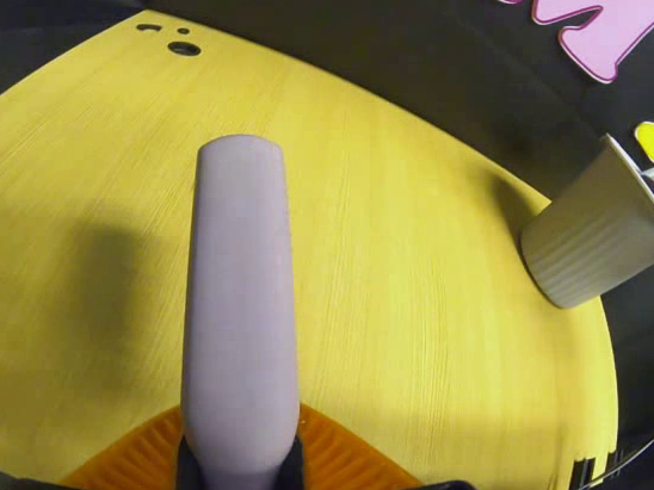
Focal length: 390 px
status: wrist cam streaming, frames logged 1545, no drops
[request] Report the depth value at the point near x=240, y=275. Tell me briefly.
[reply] I'd say 115 millimetres.
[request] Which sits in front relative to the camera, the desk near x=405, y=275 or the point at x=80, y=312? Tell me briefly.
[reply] Should be the point at x=80, y=312.
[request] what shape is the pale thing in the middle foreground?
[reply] It's a long rounded bar that narrows toward a blunt, flat-ish top.
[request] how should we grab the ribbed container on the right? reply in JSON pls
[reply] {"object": "ribbed container", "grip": "light, around the outer wall", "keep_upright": true, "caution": "it may hold something, so don't tip it"}
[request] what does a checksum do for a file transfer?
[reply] It lets the receiver check whether the data got corrupted along the way.
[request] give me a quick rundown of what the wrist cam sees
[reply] A yellow wood-grain surface with a curved edge fills most of the view, against a dark background. A pale tapered part sticks up in the foreground with ribbed orange pieces on both sides of its base. There's a light ribbed container on the right and a pink cutout shape in the top right corner.
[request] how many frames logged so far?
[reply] 1545 frames
